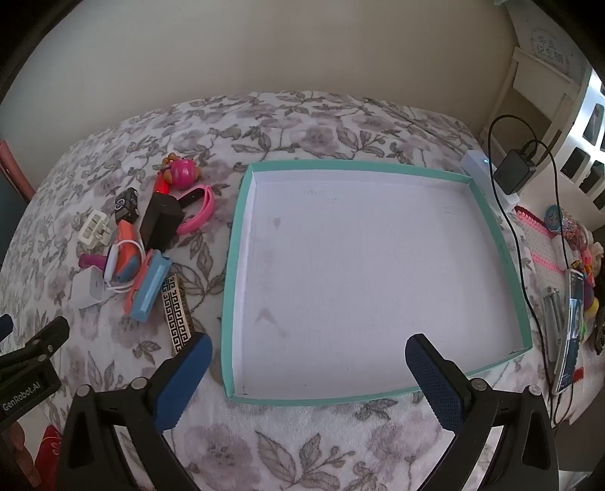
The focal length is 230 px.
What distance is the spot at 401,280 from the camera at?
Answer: approx. 20.3 centimeters
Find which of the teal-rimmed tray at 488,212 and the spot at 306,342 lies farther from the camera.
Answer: the teal-rimmed tray at 488,212
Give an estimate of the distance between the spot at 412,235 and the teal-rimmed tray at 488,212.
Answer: approx. 11.9 centimeters
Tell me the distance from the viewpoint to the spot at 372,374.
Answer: approx. 16.7 centimeters
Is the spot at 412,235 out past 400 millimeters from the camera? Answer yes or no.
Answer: no
